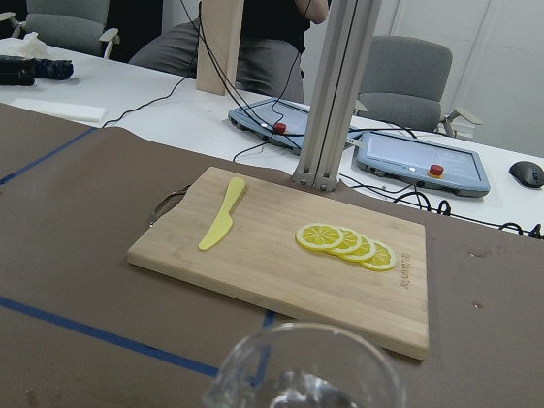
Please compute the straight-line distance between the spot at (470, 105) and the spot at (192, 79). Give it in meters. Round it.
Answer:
~1.68 m
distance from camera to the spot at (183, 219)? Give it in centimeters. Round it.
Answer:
~56 cm
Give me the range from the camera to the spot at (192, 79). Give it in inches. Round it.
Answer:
~56 in
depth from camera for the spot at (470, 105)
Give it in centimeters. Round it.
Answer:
~244 cm
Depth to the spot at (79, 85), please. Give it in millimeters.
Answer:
~1232 mm
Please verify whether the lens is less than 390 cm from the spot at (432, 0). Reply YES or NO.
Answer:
YES
